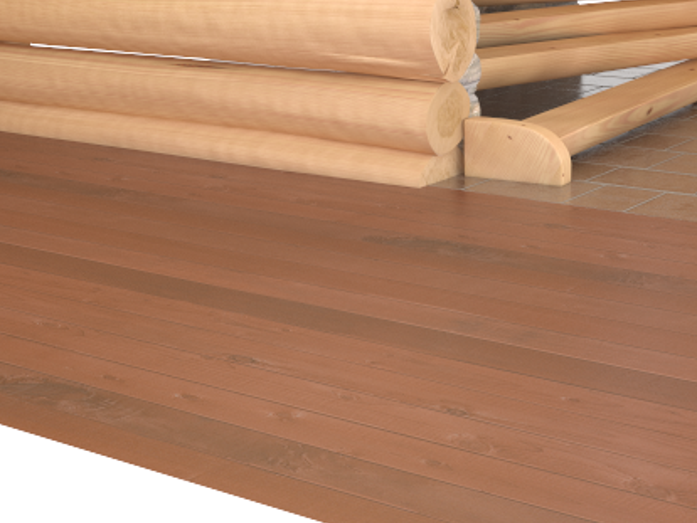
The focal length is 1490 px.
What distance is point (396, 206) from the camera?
650 cm

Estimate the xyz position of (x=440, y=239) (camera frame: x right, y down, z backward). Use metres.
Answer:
(0.37, -0.09, -5.93)

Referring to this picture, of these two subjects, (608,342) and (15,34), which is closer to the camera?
(608,342)

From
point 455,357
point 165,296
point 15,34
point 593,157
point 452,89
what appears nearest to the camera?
point 455,357

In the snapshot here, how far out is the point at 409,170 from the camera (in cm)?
686

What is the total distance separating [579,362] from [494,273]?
1.01m

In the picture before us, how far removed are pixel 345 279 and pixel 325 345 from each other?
734mm

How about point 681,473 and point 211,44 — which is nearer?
point 681,473

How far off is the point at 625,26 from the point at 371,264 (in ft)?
12.2

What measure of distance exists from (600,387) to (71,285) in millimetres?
2122

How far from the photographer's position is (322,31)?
6.96 meters

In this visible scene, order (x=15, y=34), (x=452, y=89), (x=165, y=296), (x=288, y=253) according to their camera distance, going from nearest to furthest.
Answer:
(x=165, y=296) < (x=288, y=253) < (x=452, y=89) < (x=15, y=34)

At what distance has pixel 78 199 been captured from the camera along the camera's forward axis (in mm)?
6808

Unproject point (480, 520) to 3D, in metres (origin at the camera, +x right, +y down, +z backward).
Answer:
(0.31, 0.61, -3.47)

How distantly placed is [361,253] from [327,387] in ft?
4.85

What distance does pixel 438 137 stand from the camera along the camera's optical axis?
683 cm

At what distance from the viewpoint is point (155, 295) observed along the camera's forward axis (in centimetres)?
532

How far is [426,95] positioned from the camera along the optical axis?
6801 mm

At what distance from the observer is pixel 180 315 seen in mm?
5078

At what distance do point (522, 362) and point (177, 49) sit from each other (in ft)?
12.1

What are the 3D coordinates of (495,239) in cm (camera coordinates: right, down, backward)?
(58, -9, -591)

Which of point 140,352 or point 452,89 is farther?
point 452,89

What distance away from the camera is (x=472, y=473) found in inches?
147
